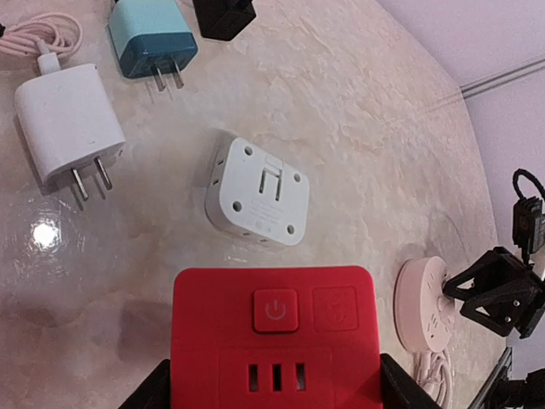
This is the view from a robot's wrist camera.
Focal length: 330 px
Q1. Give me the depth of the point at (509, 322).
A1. Roughly 26.2 cm

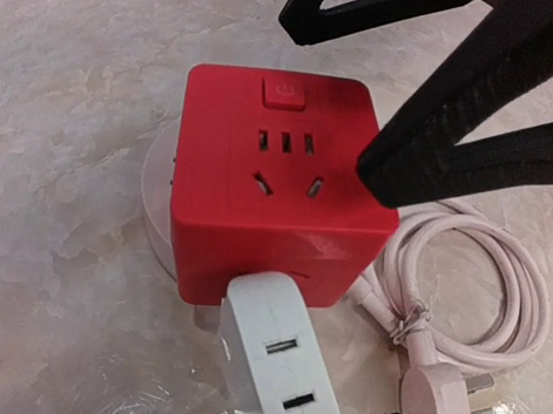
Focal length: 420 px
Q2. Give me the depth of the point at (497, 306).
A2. Roughly 19.5 cm

